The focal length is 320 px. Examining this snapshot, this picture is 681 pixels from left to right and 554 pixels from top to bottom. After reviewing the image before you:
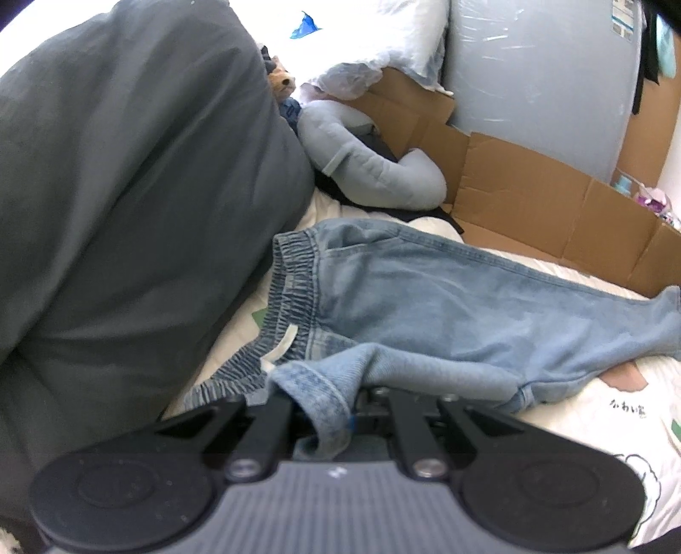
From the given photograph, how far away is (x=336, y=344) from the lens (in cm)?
36.9

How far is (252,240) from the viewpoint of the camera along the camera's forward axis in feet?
1.329

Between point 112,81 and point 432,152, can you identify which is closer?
point 112,81

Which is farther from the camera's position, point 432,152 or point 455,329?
point 432,152

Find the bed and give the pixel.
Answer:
(596,409)

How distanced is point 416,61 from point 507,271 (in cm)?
44.3

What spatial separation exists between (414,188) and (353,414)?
1.610ft

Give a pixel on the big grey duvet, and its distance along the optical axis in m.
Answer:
(128, 192), 0.243 m

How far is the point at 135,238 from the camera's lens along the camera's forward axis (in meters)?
0.260

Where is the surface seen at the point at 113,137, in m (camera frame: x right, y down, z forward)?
(-0.201, -0.139, 0.196)

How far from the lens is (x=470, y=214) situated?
2.269 feet

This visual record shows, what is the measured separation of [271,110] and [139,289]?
1.074ft

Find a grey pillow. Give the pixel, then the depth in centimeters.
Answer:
[375, 171], 48.6 centimeters

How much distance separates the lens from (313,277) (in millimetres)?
389

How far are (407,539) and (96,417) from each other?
1.073 feet

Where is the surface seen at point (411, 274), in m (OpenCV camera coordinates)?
(0.103, -0.028, 0.437)

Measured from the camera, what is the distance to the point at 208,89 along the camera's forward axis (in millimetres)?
285

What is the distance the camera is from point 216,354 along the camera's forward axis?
15.36 inches

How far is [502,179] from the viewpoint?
1.961 feet

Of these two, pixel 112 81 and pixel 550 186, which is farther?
pixel 550 186

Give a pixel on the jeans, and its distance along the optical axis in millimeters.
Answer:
[447,307], 403 millimeters
